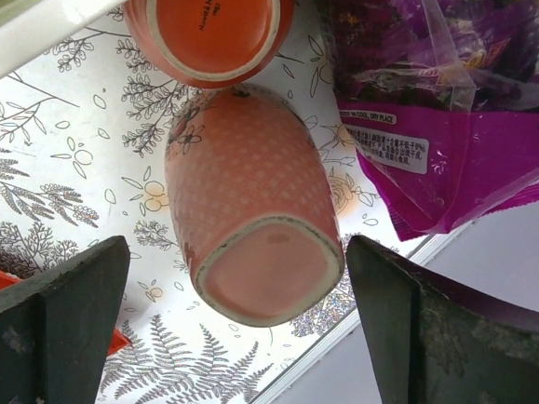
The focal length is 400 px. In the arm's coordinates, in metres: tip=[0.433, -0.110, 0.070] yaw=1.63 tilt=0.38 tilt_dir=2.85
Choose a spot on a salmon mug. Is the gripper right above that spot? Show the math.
Salmon mug: pixel (253, 213)
Going straight down, the gripper lands at: (237, 242)
Gap right in the picture ≈ 0.002 m
Gap up in the picture ≈ 0.028 m
Picture right, in the arm's axes = (cos(yaw), sin(yaw)) = (cos(1.63), sin(1.63)) = (-0.059, 0.998)
Picture up, in the arm's axes = (-sin(yaw), cos(yaw)) = (-0.998, -0.059)
Move = gap right × picture right + gap up × picture up = 0.002 × (-0.059, 0.998) + 0.028 × (-0.998, -0.059) = (-0.028, 0.000) m
New position = tip + move = (0.433, -0.110) + (-0.028, 0.000) = (0.405, -0.110) m
Length of the move = √((-0.028)² + 0.000²) = 0.028 m
Lined up (within 0.02 m)? 0.028 ≥ 0.02, so no
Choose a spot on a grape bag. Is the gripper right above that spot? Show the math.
Grape bag: pixel (478, 50)
Going straight down, the gripper lands at: (237, 242)
Gap right in the picture ≈ 0.066 m
Gap up in the picture ≈ 0.068 m
Picture right, in the arm's axes = (cos(yaw), sin(yaw)) = (cos(1.63), sin(1.63)) = (-0.059, 0.998)
Picture up, in the arm's axes = (-sin(yaw), cos(yaw)) = (-0.998, -0.059)
Move = gap right × picture right + gap up × picture up = 0.066 × (-0.059, 0.998) + 0.068 × (-0.998, -0.059) = (-0.072, 0.062) m
New position = tip + move = (0.433, -0.110) + (-0.072, 0.062) = (0.361, -0.048) m
Length of the move = √((-0.072)² + 0.062²) = 0.095 m
Lined up (within 0.02 m)? 0.095 ≥ 0.02, so no
